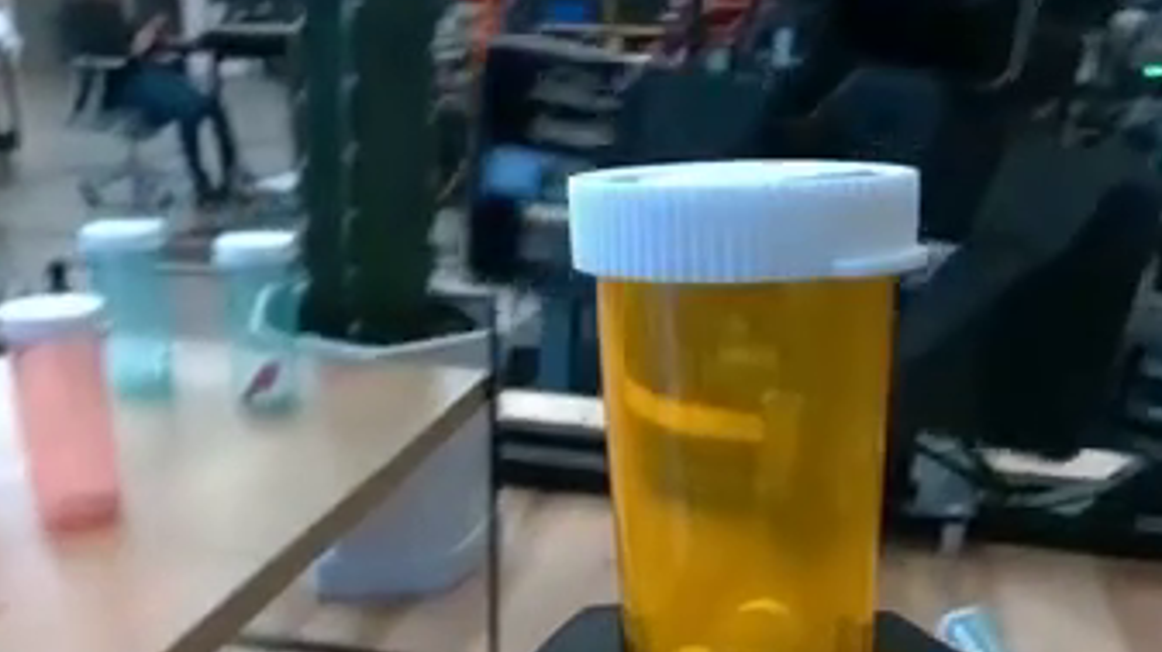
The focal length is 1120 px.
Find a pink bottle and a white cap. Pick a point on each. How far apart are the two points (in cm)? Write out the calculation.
Pink bottle: at (49, 329), depth ≈ 28.3 cm
White cap: at (725, 219), depth ≈ 7.7 cm
Difference across the image ≈ 16.1 cm
Depth difference = 28.3 − 7.7 = 20.6 cm
Straight-line distance = √(difference across the image² + depth difference²) = √(16.1² + 20.6²) = 26.1 cm
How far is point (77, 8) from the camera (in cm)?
464.6
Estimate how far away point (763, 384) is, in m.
0.081
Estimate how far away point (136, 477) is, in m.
0.342
